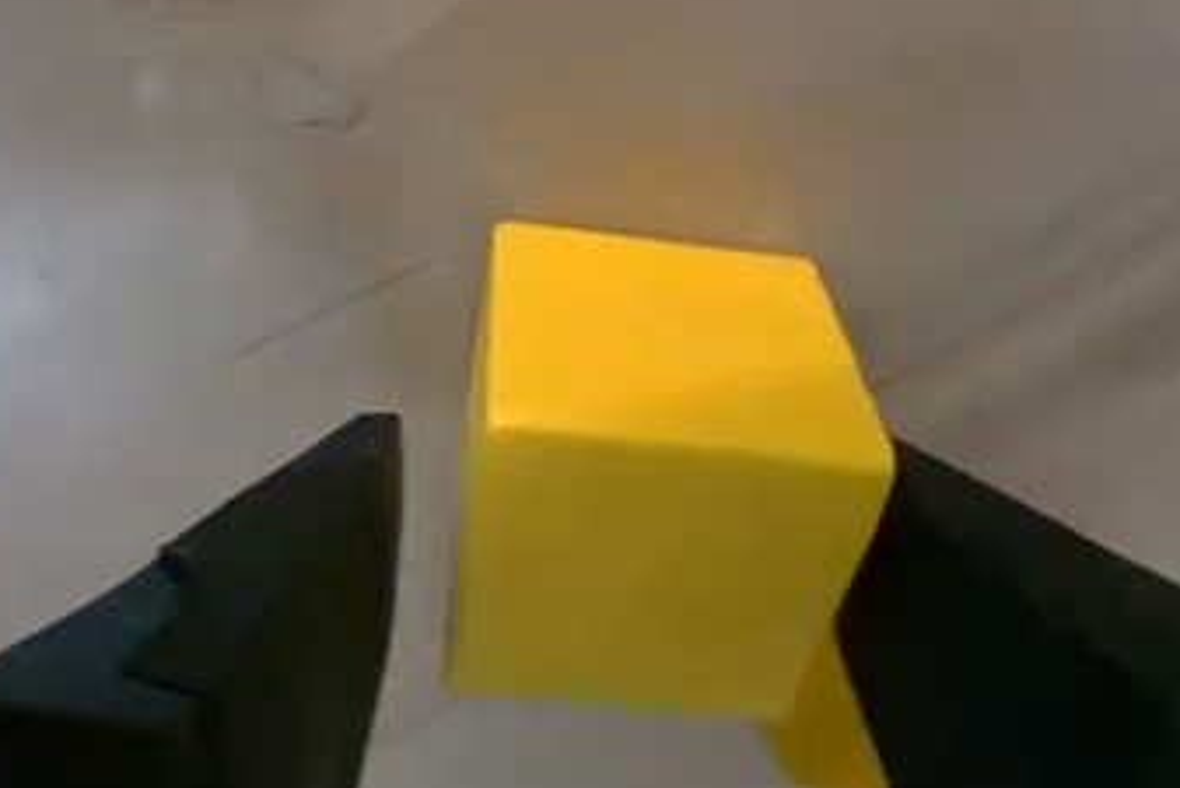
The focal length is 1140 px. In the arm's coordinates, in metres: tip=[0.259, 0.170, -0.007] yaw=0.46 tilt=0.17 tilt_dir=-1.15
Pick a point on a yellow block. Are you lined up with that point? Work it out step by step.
Yellow block: pixel (663, 460)
Going straight down, the gripper lands at: (626, 474)
Offset right in the image ≈ 0.000 m
Offset up in the image ≈ 0.020 m
Image right, in the arm's axes = (cos(yaw), sin(yaw)) = (cos(0.46), sin(0.46)) = (0.896, 0.444)
Image up, in the arm's axes = (-sin(yaw), cos(yaw)) = (-0.444, 0.896)
Move = offset right × image right + offset up × image up = 0.000 × (0.896, 0.444) + 0.020 × (-0.444, 0.896) = (-0.009, 0.018) m
Target = tip + move = (0.259, 0.170) + (-0.009, 0.018) = (0.250, 0.188) m
Distance to move = √((-0.009)² + 0.018²) = 0.02012 m
Lined up (within 0.02 m)? 0.02012 ≥ 0.02, so no
